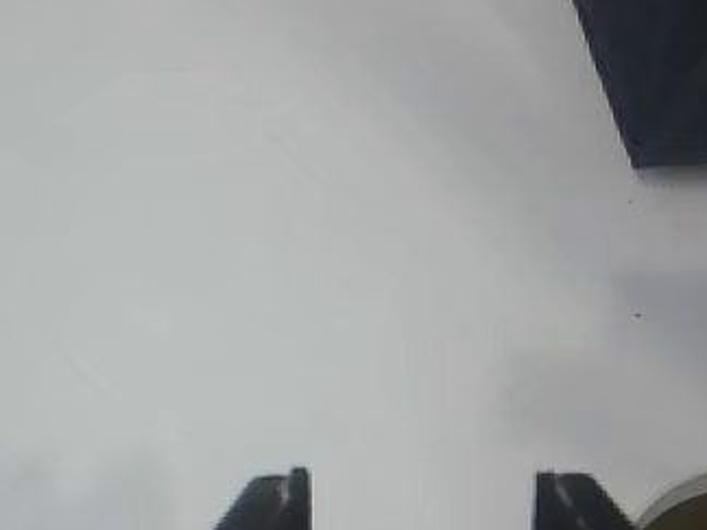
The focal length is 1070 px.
Operator: Depth of pixel (64, 363) from the viewer?
a) 3.3 in
b) 5.6 in
c) 9.7 in
d) 16.7 in
Robot: d
Operator: Is it the case that pixel (367, 330) lies farther from the camera than pixel (428, 77)?
a) No
b) Yes
Robot: a
Operator: What is the depth value of pixel (241, 256)?
a) 82.9 in
b) 38.0 in
c) 17.4 in
d) 180.7 in
Robot: c
Operator: Pixel (175, 343) is how far from the camera?
a) 16.7 in
b) 8.6 in
Robot: a
Operator: In the actual world, pixel (367, 330) is how far from pixel (64, 363)?
a) 2.4 in
b) 4.7 in
Robot: b
Operator: Find the real distance, not the image one, between pixel (369, 334) and pixel (241, 256).
a) 5.0 in
b) 2.7 in
Robot: b
Operator: Quick check: how far is pixel (175, 343) from pixel (81, 323)?
a) 0.9 in
b) 1.6 in
Robot: b
Operator: So is pixel (369, 334) further from the camera than 10 in, would you say?
a) No
b) Yes
Robot: b
